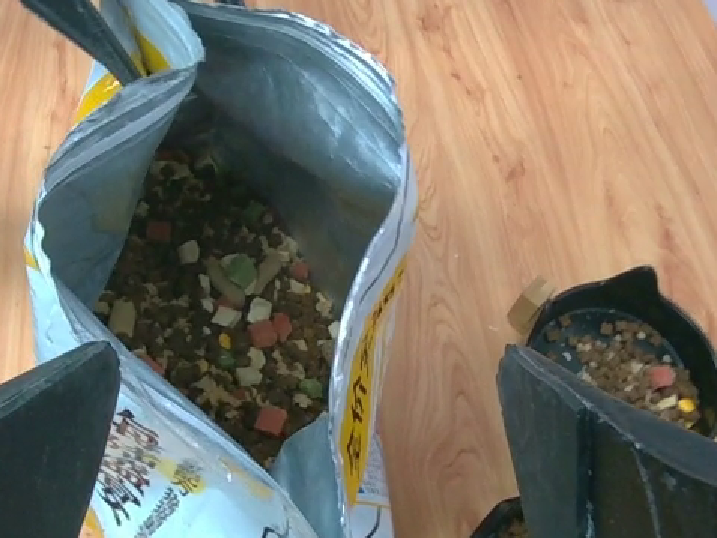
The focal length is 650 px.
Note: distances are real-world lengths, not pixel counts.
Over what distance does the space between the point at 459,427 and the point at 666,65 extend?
409mm

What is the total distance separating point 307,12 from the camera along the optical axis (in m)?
0.628

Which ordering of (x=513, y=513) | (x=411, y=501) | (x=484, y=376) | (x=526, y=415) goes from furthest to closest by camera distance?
(x=484, y=376), (x=411, y=501), (x=513, y=513), (x=526, y=415)

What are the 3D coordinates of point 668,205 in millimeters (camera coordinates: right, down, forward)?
(255, -52, 544)

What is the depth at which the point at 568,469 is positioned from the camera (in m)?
0.103

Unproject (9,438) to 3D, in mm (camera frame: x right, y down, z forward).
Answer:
(-54, 26, 97)

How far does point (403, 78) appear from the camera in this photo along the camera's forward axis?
59.4 cm

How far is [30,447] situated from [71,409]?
16 millimetres

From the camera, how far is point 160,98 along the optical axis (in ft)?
0.672

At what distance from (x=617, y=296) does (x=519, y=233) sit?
0.099 metres

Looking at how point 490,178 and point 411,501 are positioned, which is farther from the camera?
point 490,178

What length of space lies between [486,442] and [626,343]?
11.8 centimetres

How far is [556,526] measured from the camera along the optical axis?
0.361 ft

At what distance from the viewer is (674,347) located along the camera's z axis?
0.451m

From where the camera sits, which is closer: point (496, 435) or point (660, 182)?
point (496, 435)

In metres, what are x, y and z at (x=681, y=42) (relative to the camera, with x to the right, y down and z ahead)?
(0.309, -0.216, 0.633)

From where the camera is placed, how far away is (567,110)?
586mm

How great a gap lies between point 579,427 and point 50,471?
0.089 meters

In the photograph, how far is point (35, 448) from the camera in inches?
4.11

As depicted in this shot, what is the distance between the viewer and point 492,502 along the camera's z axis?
1.392 ft

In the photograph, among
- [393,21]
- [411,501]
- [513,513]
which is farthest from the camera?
[393,21]

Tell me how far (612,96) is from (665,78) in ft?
0.192

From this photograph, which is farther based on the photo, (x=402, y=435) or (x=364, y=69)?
(x=402, y=435)
